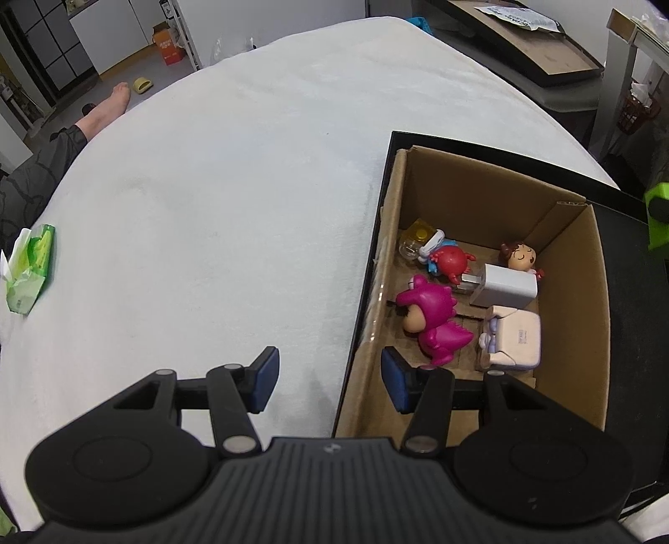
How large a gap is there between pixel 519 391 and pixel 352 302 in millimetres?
181

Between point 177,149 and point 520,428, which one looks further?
point 177,149

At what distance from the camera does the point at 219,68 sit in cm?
46.1

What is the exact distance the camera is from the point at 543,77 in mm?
380

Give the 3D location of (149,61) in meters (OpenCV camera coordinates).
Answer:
(-1.318, -1.569, 1.546)

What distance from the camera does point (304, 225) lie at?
29.0 centimetres

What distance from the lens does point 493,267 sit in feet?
0.67

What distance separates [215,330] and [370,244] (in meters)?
0.16

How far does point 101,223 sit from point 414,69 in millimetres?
512

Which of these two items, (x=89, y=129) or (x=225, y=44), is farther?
(x=225, y=44)

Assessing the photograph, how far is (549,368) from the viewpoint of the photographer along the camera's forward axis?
18.6 centimetres

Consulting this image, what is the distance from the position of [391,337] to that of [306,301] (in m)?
0.08

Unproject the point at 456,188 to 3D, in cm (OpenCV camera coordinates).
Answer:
(8.9, -6.4, 20.2)

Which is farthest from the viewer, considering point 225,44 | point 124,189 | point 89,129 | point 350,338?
point 225,44

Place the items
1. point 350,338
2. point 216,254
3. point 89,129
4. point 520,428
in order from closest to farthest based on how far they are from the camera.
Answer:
point 520,428
point 350,338
point 216,254
point 89,129

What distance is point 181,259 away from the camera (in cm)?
28.9

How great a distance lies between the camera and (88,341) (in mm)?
261

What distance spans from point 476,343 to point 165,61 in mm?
2234

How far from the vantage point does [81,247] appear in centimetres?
32.1

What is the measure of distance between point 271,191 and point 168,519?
0.31 meters

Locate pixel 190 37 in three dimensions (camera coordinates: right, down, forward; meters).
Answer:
(-0.642, -1.105, 0.992)

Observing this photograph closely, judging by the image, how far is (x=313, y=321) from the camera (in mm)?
250
